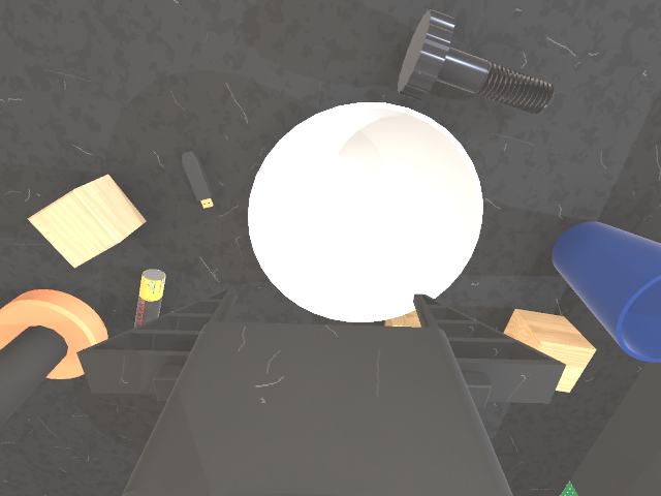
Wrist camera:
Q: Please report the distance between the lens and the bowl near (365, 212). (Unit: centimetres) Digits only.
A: 29.2
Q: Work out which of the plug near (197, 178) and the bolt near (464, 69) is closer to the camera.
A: bolt
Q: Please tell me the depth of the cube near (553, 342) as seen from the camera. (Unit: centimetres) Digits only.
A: 29.5
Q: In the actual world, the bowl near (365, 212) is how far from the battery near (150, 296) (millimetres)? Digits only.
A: 193
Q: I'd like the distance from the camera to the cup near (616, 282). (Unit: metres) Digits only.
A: 0.234
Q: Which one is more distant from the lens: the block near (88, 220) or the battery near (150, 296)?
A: battery
